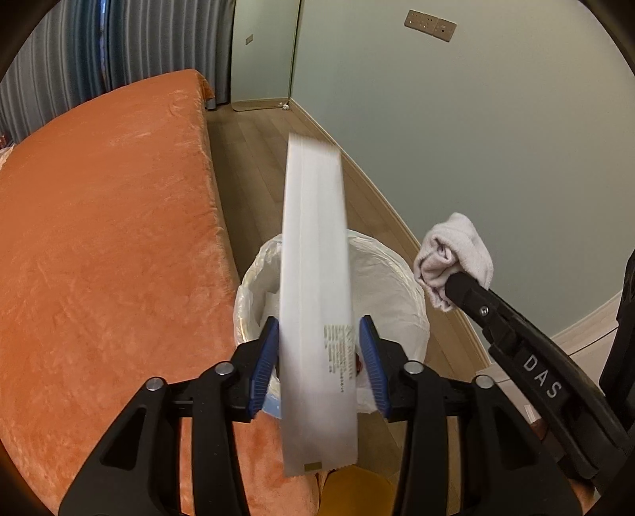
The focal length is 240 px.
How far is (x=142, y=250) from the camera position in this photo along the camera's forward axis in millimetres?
308

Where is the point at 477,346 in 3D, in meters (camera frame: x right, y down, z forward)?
(0.644, 0.360, 0.792)

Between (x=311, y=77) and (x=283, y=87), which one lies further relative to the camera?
(x=283, y=87)

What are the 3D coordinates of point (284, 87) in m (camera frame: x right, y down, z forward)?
(-0.279, -1.403, 1.643)

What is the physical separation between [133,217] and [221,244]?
183 millimetres

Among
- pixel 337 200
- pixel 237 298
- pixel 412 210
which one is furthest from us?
pixel 412 210

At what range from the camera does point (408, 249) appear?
1.060m

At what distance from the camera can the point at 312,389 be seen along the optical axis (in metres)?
0.104

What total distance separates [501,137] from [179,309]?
0.914 m

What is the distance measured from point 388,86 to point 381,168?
407 mm

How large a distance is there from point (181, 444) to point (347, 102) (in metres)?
1.472

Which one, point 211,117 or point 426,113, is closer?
point 426,113

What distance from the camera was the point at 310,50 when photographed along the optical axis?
123.9 cm

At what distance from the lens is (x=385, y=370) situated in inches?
3.06

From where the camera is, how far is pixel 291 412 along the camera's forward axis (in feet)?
0.323

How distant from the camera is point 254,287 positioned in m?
0.292

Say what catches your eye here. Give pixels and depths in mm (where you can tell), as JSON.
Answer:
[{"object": "lined bin", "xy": [401, 294], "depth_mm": 351}, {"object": "orange bed", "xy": [103, 246]}, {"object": "long white wrapper", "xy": [316, 302], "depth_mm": 121}, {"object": "wood floor", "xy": [254, 167], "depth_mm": 1207}]

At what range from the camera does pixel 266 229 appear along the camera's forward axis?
989mm
